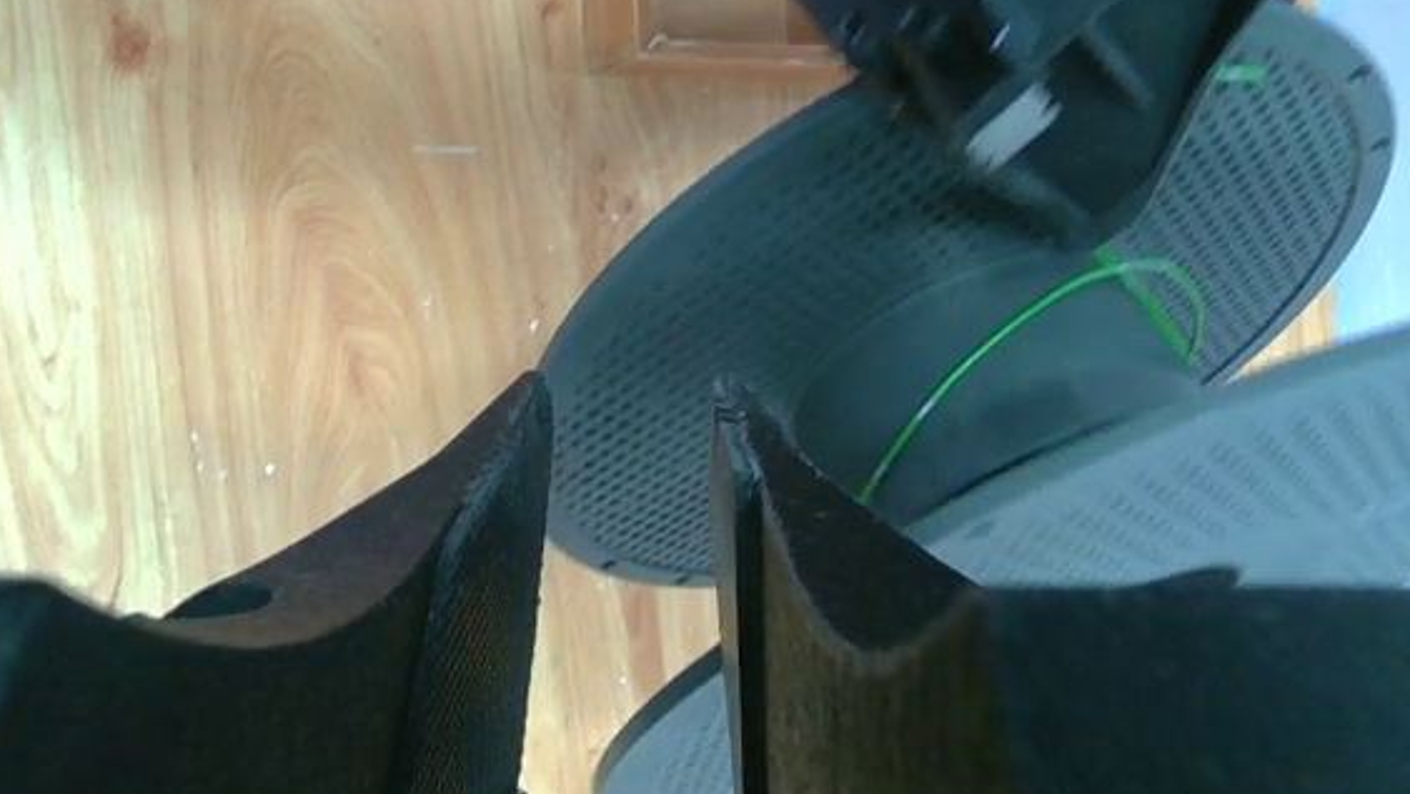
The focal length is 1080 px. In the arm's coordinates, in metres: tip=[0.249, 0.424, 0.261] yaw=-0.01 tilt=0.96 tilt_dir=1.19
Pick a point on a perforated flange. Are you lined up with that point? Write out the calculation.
Perforated flange: at (840, 221)
Where the gripper would land if lowered vertically: (332, 316)
Gap right in the image: about 0.045 m
Gap up in the image: about 0.026 m
Image right, in the arm's axes = (cos(yaw), sin(yaw)) = (cos(-0.01), sin(-0.01)) = (1.000, -0.010)
Image up, in the arm's axes = (-sin(yaw), cos(yaw)) = (0.010, 1.000)
Move = gap right * image right + gap up * image up = 0.045 * (1.000, -0.010) + 0.026 * (0.010, 1.000) = (0.045, 0.026) m
Target = tip + move = (0.249, 0.424) + (0.045, 0.026) = (0.294, 0.450) m
Length of the move = sqrt(0.045^2 + 0.026^2) = 0.052 m
Lined up (within 0.02 m)? 0.052 >= 0.02, so no
